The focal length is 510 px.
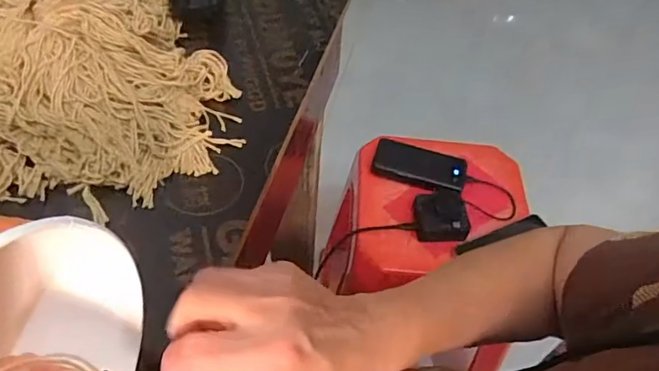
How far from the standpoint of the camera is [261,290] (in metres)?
0.279

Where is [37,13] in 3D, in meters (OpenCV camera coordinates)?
(-0.247, -0.145, 0.430)

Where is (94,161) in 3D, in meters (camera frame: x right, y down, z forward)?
(-0.178, -0.018, 0.386)

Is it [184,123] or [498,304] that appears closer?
[498,304]

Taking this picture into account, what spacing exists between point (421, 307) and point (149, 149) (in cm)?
23.9

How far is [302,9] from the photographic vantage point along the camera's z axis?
562 mm

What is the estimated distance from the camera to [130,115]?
398 mm

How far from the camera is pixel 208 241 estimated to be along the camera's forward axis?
1.214ft

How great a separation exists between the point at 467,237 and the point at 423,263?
8.5 cm

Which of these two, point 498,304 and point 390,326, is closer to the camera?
point 390,326

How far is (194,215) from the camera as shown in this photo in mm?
384

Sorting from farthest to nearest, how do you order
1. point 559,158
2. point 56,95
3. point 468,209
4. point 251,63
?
1. point 559,158
2. point 468,209
3. point 251,63
4. point 56,95

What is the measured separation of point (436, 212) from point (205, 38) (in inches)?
17.31

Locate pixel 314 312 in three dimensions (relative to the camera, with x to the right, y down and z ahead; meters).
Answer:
(-0.009, 0.071, 0.282)

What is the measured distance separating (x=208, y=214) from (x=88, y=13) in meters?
0.210

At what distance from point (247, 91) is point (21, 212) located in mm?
209

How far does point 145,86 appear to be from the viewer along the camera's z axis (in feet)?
1.358

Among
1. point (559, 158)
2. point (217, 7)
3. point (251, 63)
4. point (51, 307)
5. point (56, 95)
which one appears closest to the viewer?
point (51, 307)

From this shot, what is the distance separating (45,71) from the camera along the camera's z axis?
1.336 ft

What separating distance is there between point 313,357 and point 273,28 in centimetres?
37.7

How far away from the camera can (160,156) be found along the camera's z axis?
1.323ft

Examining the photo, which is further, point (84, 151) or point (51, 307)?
point (84, 151)

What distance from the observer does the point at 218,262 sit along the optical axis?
0.361 metres
